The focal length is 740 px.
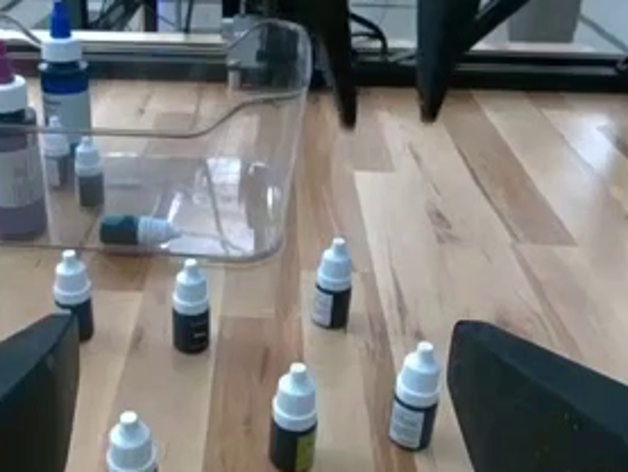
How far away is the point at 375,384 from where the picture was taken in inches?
13.81

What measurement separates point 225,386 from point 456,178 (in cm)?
29.7

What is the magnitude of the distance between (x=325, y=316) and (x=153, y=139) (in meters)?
0.135

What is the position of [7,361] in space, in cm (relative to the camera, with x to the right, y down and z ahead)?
(-3.7, 1.5, 8.4)

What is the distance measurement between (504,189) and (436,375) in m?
0.279

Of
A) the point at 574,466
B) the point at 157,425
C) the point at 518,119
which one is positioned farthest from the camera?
the point at 518,119

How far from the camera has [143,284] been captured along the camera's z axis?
0.411m

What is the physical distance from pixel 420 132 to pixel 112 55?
334mm

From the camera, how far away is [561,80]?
768 mm

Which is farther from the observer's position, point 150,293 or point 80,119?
point 80,119

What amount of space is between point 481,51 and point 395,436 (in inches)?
22.10

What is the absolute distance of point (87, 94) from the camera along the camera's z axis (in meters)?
0.509

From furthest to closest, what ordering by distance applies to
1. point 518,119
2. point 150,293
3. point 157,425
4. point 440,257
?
point 518,119, point 440,257, point 150,293, point 157,425

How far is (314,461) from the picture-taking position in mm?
308

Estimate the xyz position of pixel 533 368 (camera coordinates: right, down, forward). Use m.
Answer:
(0.025, 0.016, 0.091)

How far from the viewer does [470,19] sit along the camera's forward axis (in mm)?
332

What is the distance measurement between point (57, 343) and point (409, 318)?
32.5 centimetres

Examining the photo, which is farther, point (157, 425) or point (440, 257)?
point (440, 257)

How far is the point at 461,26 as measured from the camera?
33.0 cm

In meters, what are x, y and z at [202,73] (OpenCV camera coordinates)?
(-0.115, -0.167, 0.746)

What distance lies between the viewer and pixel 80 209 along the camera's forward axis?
1.419ft

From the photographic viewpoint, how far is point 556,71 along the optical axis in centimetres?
76.6

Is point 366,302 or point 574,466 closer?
point 574,466
